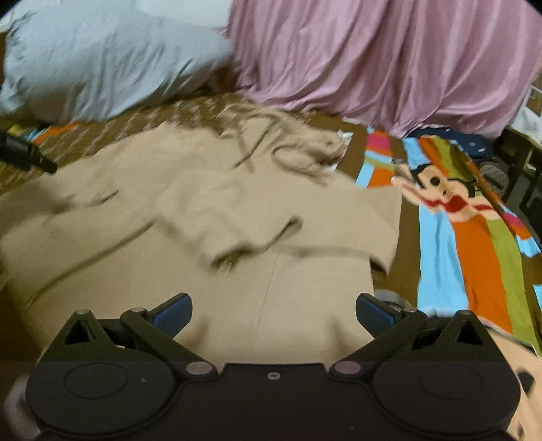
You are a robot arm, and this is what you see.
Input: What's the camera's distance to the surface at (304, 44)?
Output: Around 834 millimetres.
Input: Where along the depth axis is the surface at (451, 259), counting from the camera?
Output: It's roughly 329 millimetres from the lens.
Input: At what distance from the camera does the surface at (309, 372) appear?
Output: Approximately 53 millimetres.
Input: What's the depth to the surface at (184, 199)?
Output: It's roughly 342 millimetres from the lens.
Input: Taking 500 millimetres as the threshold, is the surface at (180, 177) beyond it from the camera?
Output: no
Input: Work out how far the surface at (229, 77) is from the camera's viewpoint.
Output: Maybe 1206 millimetres.
